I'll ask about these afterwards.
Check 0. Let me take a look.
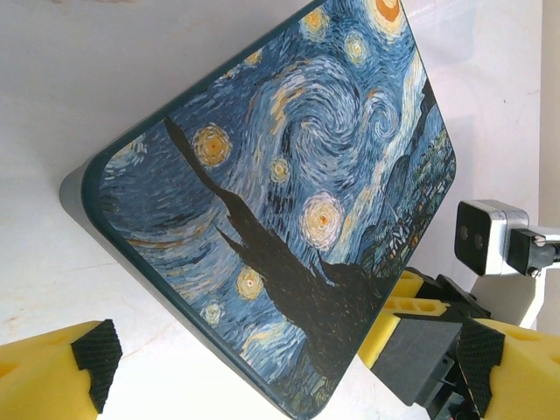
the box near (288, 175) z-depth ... 0.127 m.
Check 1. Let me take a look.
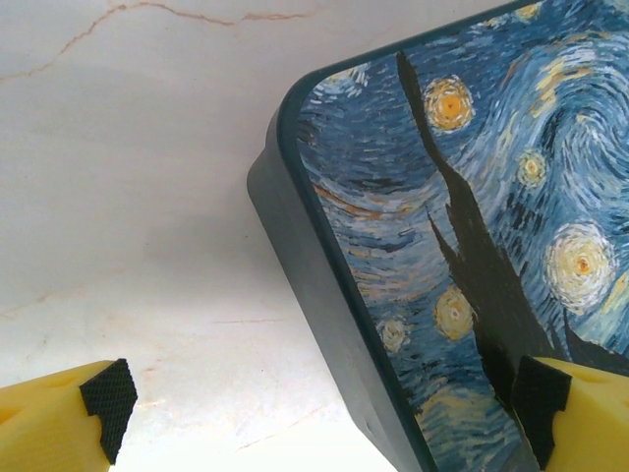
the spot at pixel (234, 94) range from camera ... 0.148 m.
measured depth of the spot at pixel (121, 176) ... 0.135 m.
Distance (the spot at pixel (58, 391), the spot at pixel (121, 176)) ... 0.082 m.
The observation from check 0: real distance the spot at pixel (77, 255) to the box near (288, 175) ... 0.101 m.
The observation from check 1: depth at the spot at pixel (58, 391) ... 0.074 m.
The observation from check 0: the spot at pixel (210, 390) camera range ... 0.192 m.
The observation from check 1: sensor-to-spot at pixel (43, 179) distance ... 0.128 m.
